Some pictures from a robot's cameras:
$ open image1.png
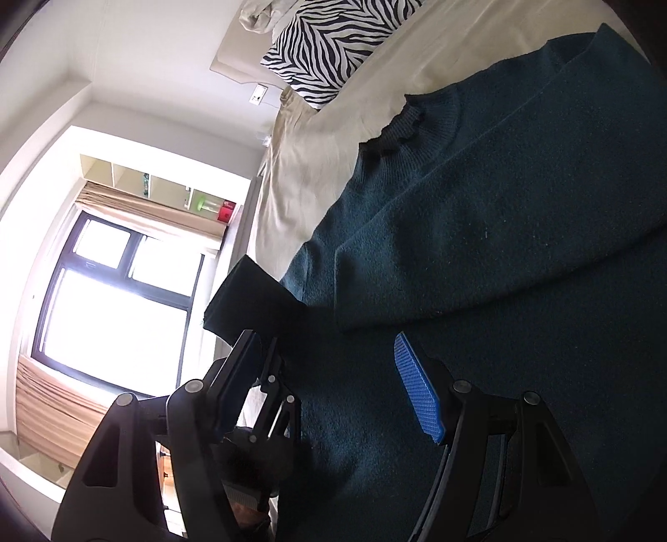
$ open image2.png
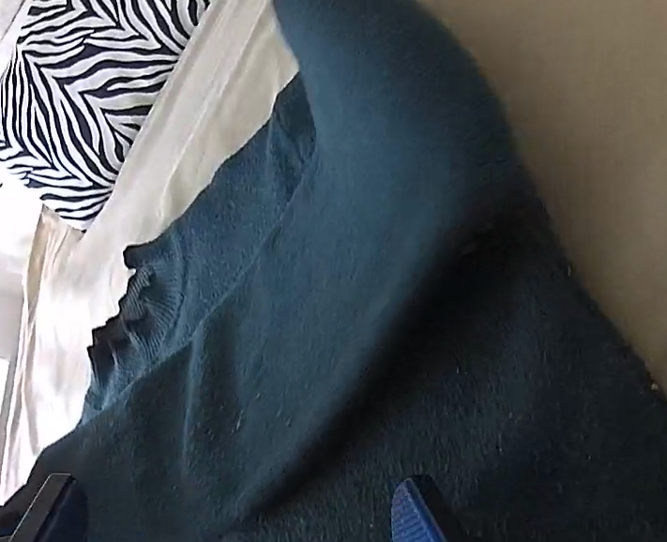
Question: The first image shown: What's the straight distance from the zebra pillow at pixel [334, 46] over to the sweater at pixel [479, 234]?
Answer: Roughly 0.639 m in a straight line.

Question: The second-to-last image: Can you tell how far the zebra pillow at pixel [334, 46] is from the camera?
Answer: It's roughly 0.479 m from the lens.

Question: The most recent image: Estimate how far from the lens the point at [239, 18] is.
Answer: It's 0.472 m away.

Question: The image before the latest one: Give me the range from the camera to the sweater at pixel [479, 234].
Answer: Close to 0.154 m.

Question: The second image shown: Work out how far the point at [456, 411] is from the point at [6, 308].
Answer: Around 2.722 m, point to point.

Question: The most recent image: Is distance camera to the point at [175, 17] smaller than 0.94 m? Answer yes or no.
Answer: Yes.

